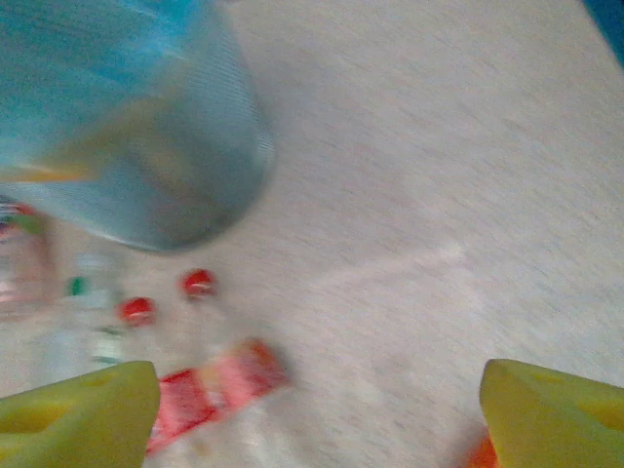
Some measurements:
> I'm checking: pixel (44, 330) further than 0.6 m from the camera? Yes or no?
No.
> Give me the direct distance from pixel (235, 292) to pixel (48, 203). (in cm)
Around 17.1 cm, point to point.
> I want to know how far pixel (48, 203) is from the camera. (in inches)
10.4 in.
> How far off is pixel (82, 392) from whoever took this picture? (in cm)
Depth: 7.3 cm.
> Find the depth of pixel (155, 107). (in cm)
Around 21.2 cm.
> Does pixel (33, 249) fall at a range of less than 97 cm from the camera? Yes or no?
Yes.
